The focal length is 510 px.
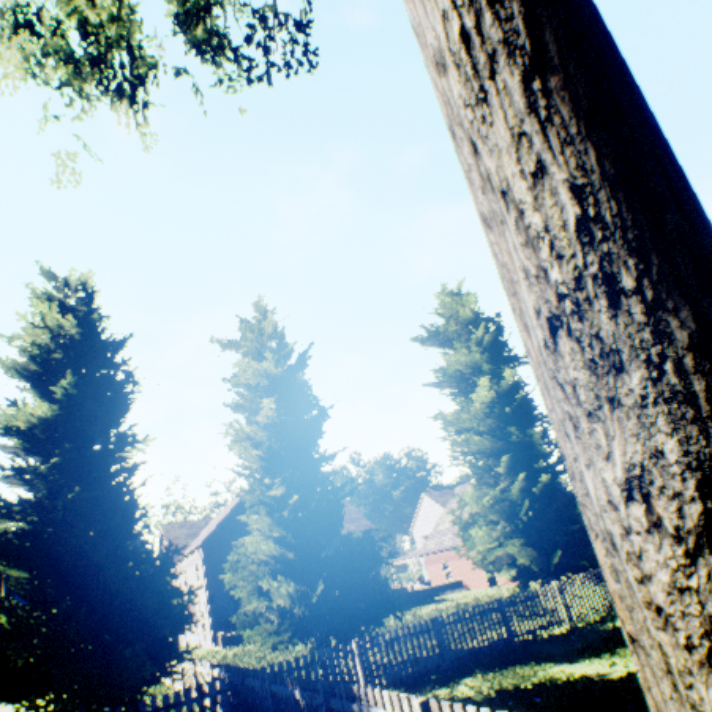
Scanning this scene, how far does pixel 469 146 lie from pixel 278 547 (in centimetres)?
1539

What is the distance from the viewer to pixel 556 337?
148 centimetres

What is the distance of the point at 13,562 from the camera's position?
397 inches

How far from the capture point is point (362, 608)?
14.2 m

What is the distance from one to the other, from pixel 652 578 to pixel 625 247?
0.83 m

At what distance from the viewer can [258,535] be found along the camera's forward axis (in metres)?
14.7

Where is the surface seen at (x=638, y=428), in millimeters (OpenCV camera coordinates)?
(681, 187, 1306)

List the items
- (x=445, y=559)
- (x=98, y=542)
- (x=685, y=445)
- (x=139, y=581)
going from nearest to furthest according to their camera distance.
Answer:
(x=685, y=445)
(x=139, y=581)
(x=98, y=542)
(x=445, y=559)

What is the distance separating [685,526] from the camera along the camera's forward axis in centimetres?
120

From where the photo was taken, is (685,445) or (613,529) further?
(613,529)

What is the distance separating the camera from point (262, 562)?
14.2 metres

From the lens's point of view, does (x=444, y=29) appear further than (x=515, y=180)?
Yes

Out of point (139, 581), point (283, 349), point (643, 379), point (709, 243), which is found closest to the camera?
point (643, 379)

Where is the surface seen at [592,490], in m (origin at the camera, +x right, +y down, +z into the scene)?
(0.63, 0.37, 1.42)

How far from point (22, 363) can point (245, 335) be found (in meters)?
7.09

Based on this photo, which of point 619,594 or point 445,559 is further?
point 445,559

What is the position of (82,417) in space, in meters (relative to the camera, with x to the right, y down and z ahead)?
(-6.65, 1.52, 11.52)

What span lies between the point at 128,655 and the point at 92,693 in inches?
41.1

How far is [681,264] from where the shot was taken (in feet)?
4.62

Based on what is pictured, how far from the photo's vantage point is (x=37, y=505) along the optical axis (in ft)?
34.5

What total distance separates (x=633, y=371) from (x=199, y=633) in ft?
140

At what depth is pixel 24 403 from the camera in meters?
10.6

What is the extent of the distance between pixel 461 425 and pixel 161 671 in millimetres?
13954
